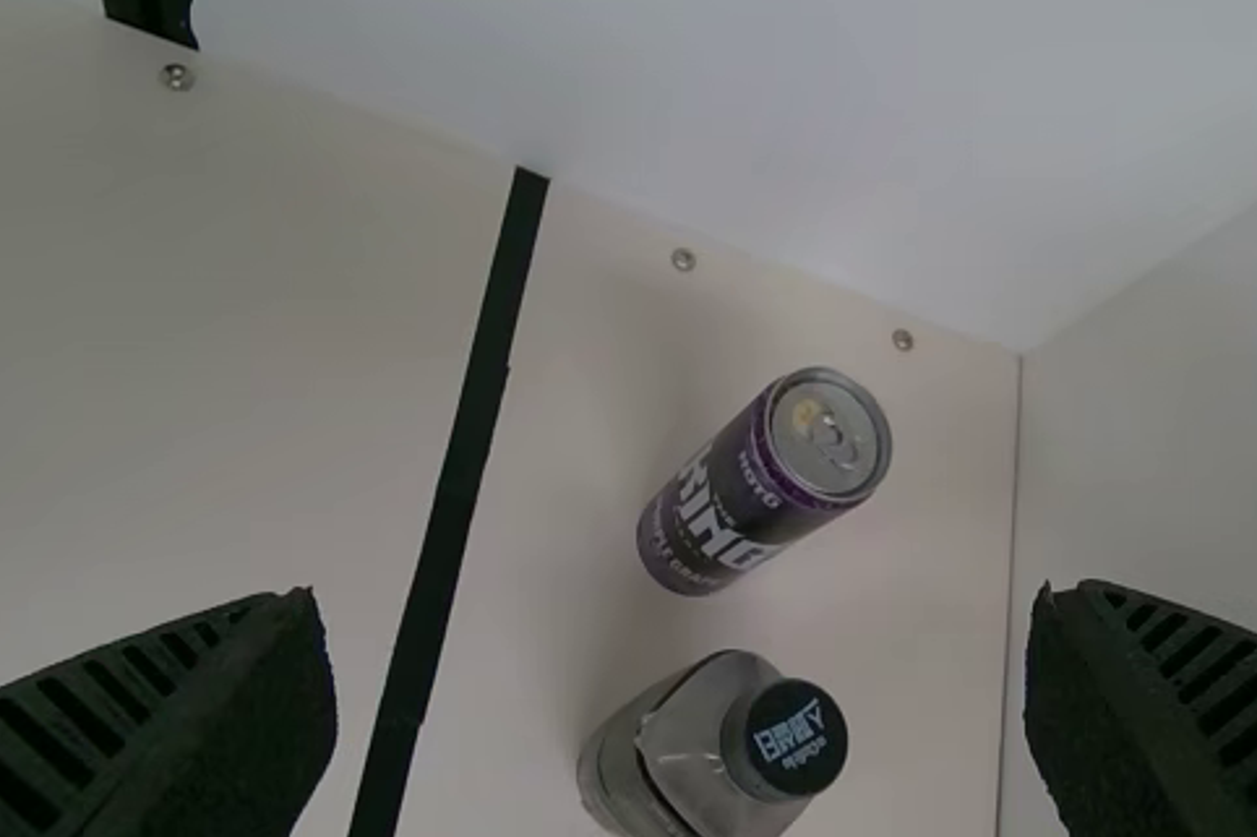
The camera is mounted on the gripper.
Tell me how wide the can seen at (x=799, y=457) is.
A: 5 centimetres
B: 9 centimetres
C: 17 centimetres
A
